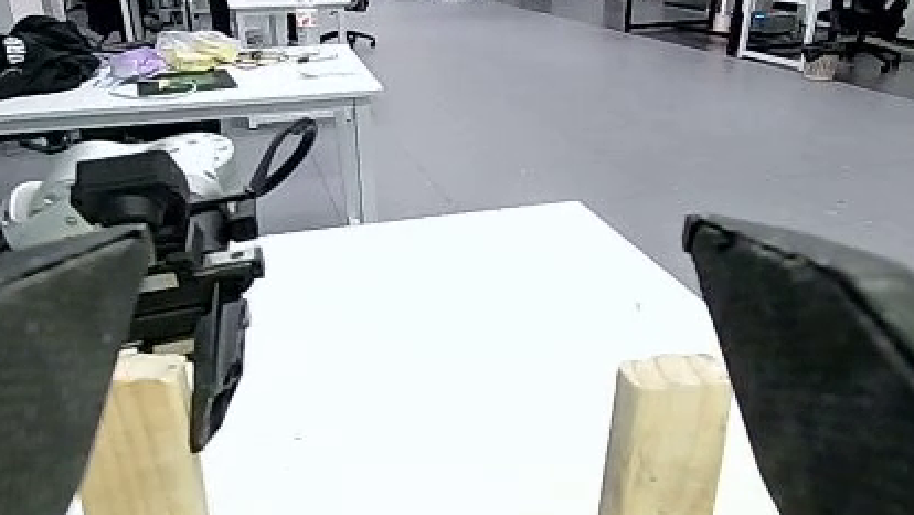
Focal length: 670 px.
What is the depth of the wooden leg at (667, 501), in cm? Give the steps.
True span ≈ 3.5 cm
Opposite edges: (603, 492), (712, 508)
Span in pixels = √((712 − 603)² + (508 − 492)²) = 110 px
Depth = focal length × true span / span in pixels = 670 × 3.5 / 110 = 21.3 cm
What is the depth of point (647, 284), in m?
0.708
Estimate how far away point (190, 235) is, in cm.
32.2
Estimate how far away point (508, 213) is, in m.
0.881
